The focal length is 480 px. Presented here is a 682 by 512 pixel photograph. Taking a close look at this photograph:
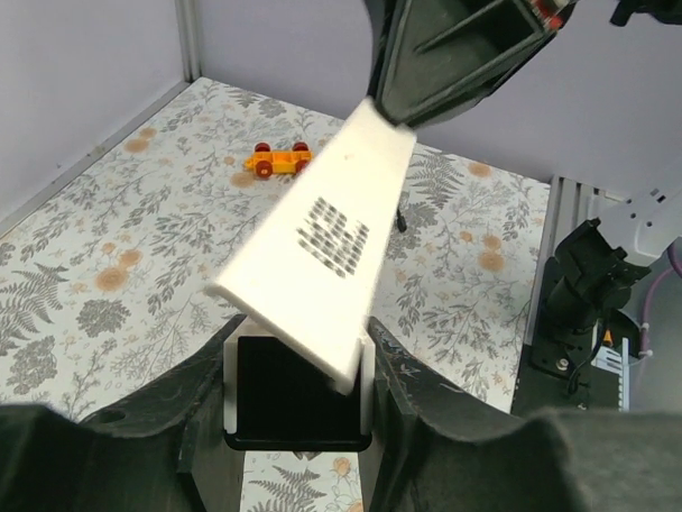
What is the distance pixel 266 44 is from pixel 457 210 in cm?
47.6

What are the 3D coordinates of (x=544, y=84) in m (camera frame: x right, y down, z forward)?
(0.319, -0.269, 0.779)

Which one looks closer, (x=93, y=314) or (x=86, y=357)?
(x=86, y=357)

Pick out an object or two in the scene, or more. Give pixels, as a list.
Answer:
- cover strip [321,249]

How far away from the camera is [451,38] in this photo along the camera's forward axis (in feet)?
0.679

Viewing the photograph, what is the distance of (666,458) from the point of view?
0.033m

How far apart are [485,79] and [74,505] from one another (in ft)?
0.713

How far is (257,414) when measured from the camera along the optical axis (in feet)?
0.294

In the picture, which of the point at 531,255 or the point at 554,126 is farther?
the point at 554,126

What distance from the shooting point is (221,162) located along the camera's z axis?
2.634 ft

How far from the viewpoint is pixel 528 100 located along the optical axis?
2.633 feet

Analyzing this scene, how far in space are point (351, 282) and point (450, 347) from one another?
540 millimetres

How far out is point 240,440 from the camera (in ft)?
0.296

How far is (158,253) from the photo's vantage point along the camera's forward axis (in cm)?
66.0

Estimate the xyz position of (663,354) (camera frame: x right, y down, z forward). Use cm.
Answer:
(42.0, 12.8, 64.4)

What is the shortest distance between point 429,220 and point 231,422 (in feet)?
2.280

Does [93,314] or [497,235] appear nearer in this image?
[93,314]

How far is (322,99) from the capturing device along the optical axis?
0.942m
